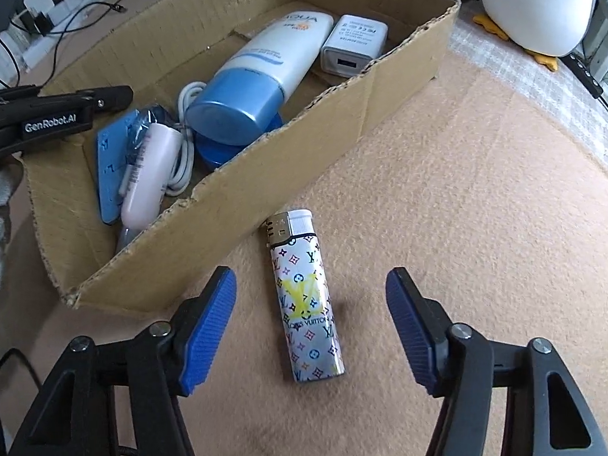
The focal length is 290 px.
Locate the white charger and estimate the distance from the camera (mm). (x=353, y=45), 165 millimetres
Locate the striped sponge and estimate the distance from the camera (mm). Not visible
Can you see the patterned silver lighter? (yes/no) Yes
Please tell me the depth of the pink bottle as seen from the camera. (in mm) 130
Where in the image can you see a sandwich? Not found
